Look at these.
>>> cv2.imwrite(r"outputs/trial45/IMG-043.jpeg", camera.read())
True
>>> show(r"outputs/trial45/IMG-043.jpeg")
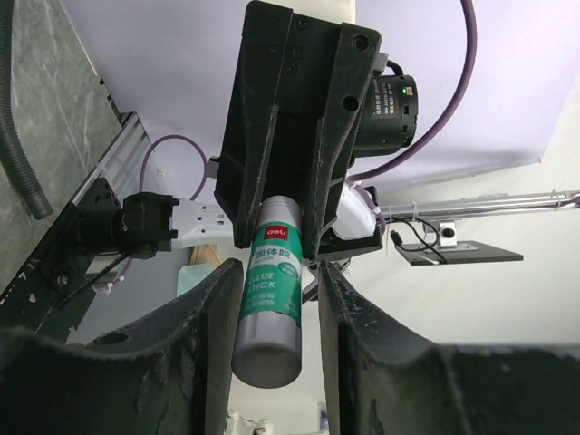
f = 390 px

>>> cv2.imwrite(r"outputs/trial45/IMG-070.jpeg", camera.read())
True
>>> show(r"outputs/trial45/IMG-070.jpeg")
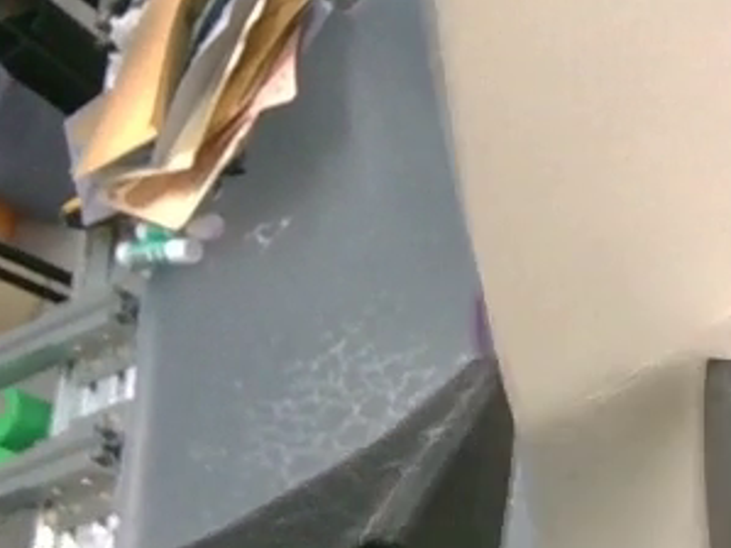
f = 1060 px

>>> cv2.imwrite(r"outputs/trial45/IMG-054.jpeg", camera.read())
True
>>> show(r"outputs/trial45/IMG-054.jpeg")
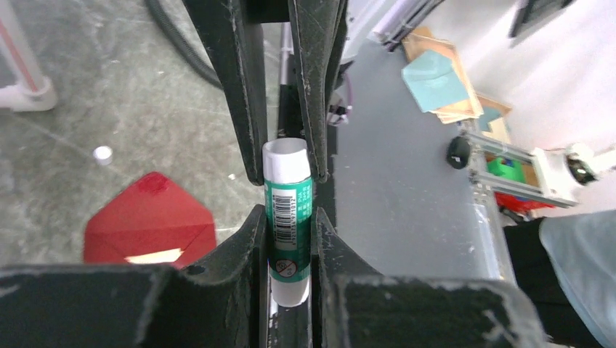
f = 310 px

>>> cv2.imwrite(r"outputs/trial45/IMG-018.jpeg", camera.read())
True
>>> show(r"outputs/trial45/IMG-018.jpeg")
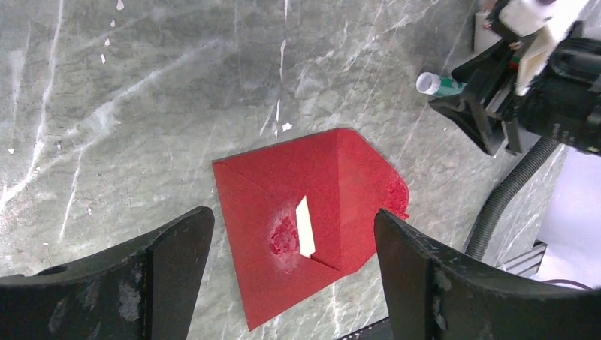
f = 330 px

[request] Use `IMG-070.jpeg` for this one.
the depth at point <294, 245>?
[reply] approx. 83.7 cm
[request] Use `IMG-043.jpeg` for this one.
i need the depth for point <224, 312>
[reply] approx. 10.6 cm
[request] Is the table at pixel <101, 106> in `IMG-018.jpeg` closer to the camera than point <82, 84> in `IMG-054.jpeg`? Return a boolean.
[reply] true
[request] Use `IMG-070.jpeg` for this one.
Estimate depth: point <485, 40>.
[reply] approx. 14.1 cm
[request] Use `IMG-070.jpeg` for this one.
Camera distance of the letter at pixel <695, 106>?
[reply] approx. 15.4 cm
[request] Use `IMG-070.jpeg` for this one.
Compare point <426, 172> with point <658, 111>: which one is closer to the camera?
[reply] point <658, 111>
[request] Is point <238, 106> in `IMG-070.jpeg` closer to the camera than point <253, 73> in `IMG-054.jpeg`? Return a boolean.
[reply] false
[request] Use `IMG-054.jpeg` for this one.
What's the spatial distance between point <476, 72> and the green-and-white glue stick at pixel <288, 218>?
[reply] approx. 140.5 cm
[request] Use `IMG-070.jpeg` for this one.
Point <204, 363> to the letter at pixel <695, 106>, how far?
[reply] approx. 71.3 cm
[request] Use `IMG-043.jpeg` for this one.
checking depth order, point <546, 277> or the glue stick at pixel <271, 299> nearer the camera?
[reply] the glue stick at pixel <271, 299>
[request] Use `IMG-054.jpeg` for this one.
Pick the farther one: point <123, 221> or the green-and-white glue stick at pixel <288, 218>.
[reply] point <123, 221>
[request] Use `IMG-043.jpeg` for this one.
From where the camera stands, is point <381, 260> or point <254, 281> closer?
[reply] point <254, 281>
